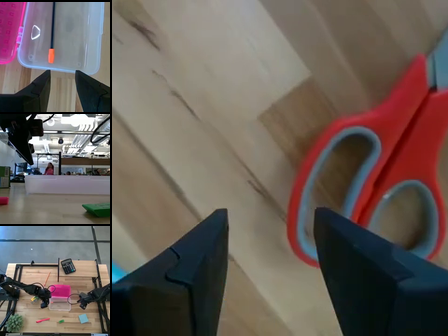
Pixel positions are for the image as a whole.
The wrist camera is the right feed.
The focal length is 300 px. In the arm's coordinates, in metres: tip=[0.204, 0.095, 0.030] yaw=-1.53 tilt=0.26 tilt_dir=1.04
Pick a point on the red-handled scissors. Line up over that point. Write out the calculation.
Red-handled scissors: at (382, 177)
Where the gripper would land: (288, 188)
Offset right in the image ≈ 0.042 m
Offset up in the image ≈ 0.008 m
Image right, in the arm's axes = (cos(yaw), sin(yaw)) = (cos(-1.53), sin(-1.53)) = (0.041, -0.999)
Image up, in the arm's axes = (-sin(yaw), cos(yaw)) = (0.999, 0.041)
Move = offset right * image right + offset up * image up = 0.042 * (0.041, -0.999) + 0.008 * (0.999, 0.041) = (0.010, -0.042) m
Goal = tip + move = (0.204, 0.095) + (0.010, -0.042) = (0.214, 0.053) m
Length of the move = sqrt(0.010^2 + (-0.042)^2) = 0.043 m
Lined up already (within 0.02 m)? 0.043 >= 0.02, so no
